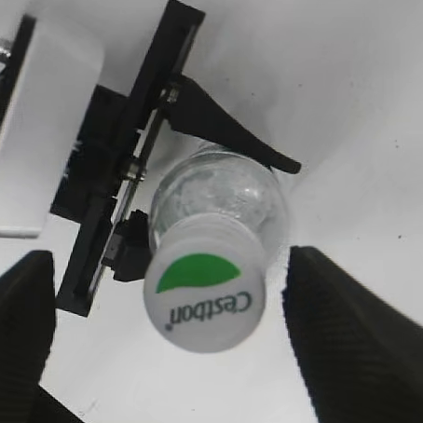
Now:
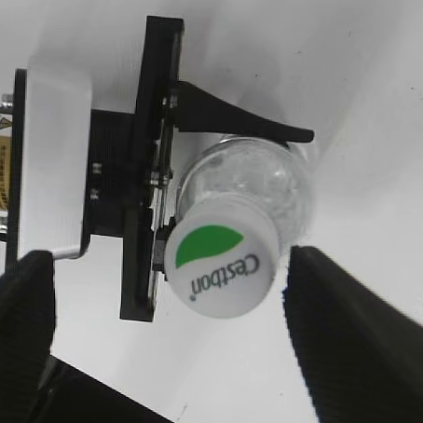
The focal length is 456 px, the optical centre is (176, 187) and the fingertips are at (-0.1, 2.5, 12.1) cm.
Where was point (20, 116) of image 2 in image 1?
[13, 70]
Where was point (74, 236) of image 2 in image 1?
[38, 216]
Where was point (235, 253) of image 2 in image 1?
[227, 288]
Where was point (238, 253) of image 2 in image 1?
[231, 289]
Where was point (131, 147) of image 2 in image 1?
[117, 132]
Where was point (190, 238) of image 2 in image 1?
[181, 263]
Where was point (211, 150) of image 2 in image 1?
[200, 159]
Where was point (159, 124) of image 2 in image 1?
[149, 114]
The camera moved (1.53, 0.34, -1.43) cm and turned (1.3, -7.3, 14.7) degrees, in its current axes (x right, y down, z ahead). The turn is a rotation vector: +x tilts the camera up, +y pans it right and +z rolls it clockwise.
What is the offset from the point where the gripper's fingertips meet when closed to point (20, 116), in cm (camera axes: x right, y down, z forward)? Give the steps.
In image 1: (13, 70)
Lens distortion: small
With the camera's turn undone = (13, 70) rotated by (-1.3, 7.3, -14.7) degrees = (54, 121)
Parallax in x = 54 - 20 = 34 px
Pixels from centre = 54 - 176 = -122 px
Depth = (focal length * move right - pixels from centre * move ahead) / parallax = (456 * 1.53 - (-122) * (-1.43)) / 34 = (697.68 - 174.46) / 34 = 523.22 / 34 = 15.4 cm
Right of the camera = (x - centre x) * depth / focal length = (20 - 176) * 15.4 / 456 = -5.3 cm
Down from the camera = (y - centre y) * depth / focal length = (116 - 187) * 15.4 / 456 = -2.4 cm
From the fingertips = (right, down, depth) - fingertips = (-5.3, -2.4, 15.4) - (-0.1, 2.5, 12.1) = (-5.2, -4.9, 3.3) cm
Would the fingertips close on that exact spot? no
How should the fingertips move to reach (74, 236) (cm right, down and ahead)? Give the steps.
In image 1: (38, 216)
Lens distortion: small
With the camera's turn undone = (38, 216) rotated by (-1.3, 7.3, -14.7) degrees = (111, 251)
Parallax in x = 111 - 74 = 37 px
Pixels from centre = 111 - 176 = -65 px
Depth = (focal length * move right - pixels from centre * move ahead) / parallax = (456 * 1.53 - (-65) * (-1.43)) / 37 = (697.68 - 92.95) / 37 = 604.73 / 37 = 16.3 cm
Right of the camera = (x - centre x) * depth / focal length = (74 - 176) * 16.3 / 456 = -3.6 cm
Down from the camera = (y - centre y) * depth / focal length = (236 - 187) * 16.3 / 456 = 1.8 cm
From the fingertips = (right, down, depth) - fingertips = (-3.6, 1.8, 16.3) - (-0.1, 2.5, 12.1) = (-3.5, -0.7, 4.2) cm
Would the fingertips close on that exact spot? no
